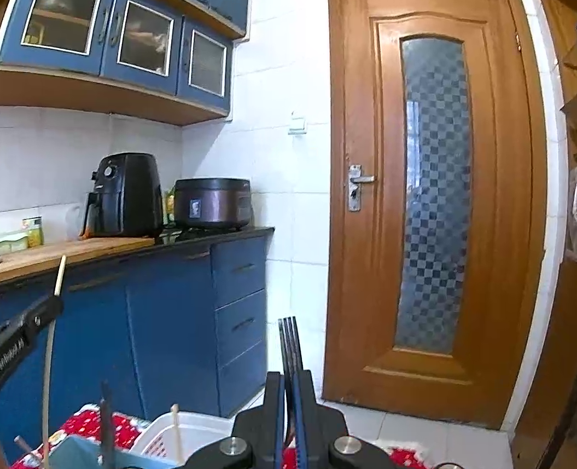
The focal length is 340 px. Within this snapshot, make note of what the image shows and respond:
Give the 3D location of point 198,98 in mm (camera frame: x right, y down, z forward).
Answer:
(-365, -582, 1292)

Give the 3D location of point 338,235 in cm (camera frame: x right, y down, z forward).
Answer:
(19.7, 0.0, 132.6)

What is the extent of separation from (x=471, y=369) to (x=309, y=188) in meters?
1.000

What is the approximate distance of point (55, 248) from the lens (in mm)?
782

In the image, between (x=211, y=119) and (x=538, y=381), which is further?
(x=211, y=119)

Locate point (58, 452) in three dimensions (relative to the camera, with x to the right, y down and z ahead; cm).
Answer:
(-21.4, 18.7, 20.3)

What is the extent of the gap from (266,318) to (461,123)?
118.5 cm

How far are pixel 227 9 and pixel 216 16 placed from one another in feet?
0.359

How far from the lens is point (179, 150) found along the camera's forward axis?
1.635m

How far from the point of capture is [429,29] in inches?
43.18

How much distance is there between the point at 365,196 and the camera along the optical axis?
1271 millimetres

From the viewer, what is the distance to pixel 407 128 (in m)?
1.189

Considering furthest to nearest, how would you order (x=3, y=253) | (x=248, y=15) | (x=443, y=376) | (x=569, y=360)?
(x=248, y=15) → (x=443, y=376) → (x=3, y=253) → (x=569, y=360)

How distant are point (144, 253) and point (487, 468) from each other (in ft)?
4.548

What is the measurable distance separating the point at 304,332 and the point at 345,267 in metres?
0.364

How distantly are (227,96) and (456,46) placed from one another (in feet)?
3.362

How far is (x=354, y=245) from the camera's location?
1.304 meters

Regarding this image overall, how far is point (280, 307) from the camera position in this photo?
1.488 meters

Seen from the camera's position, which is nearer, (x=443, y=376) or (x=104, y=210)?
(x=104, y=210)

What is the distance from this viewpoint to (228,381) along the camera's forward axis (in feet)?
4.029

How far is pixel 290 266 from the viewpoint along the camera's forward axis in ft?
4.766

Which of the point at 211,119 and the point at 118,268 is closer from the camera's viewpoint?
the point at 118,268

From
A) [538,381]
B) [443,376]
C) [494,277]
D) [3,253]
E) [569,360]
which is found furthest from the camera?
[443,376]
